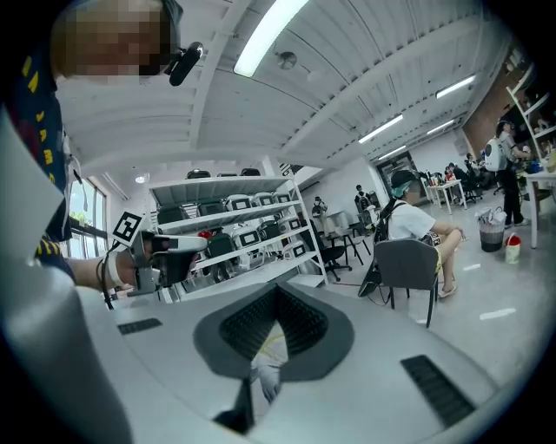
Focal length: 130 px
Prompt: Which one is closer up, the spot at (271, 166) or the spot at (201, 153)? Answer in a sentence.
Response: It looks like the spot at (201, 153) is nearer.

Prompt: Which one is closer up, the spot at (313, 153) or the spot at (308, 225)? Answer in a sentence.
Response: It looks like the spot at (308, 225) is nearer.

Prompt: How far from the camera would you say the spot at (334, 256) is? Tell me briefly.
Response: Roughly 2.07 metres from the viewpoint.

